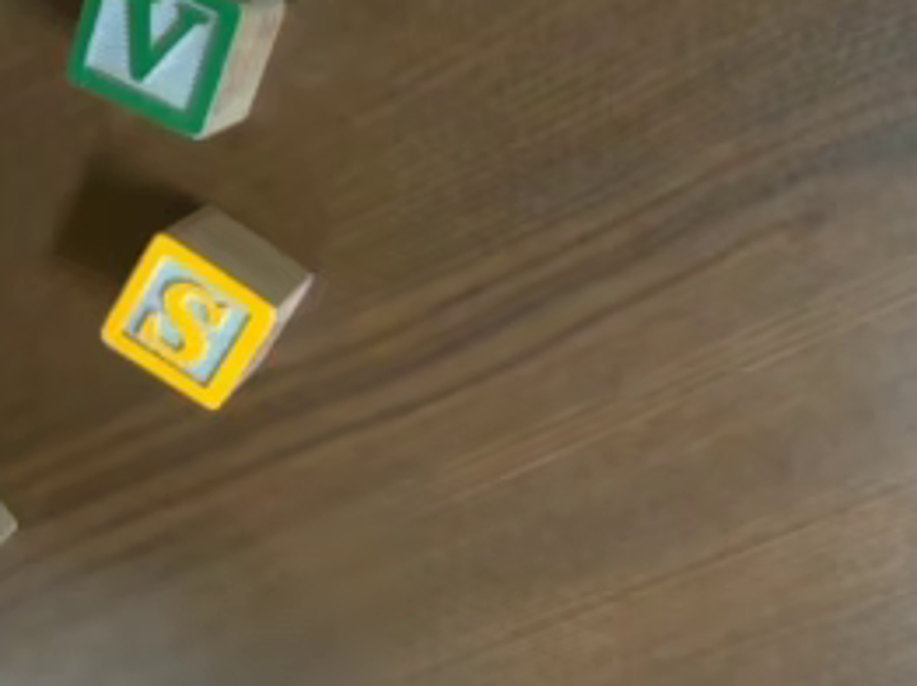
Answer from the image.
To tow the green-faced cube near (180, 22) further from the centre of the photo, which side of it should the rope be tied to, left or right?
left
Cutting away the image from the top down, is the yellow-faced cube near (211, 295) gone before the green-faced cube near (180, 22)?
no
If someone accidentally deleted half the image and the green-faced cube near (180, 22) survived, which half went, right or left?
right
